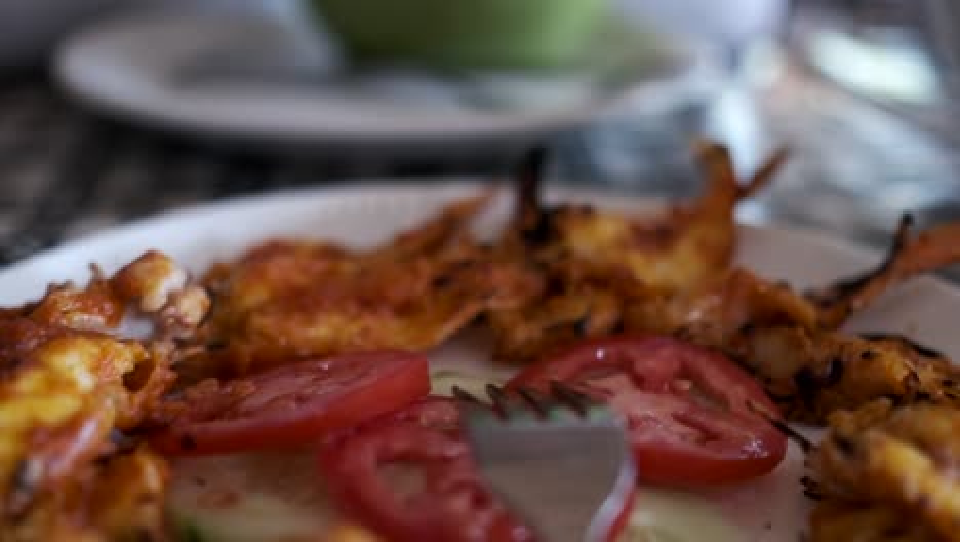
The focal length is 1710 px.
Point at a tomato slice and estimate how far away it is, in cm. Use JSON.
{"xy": [673, 407], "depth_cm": 32.7}
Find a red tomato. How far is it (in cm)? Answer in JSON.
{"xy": [292, 403], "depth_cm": 31.5}
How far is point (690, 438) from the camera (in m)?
0.318
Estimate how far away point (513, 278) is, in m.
0.386
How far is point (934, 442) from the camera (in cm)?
29.5
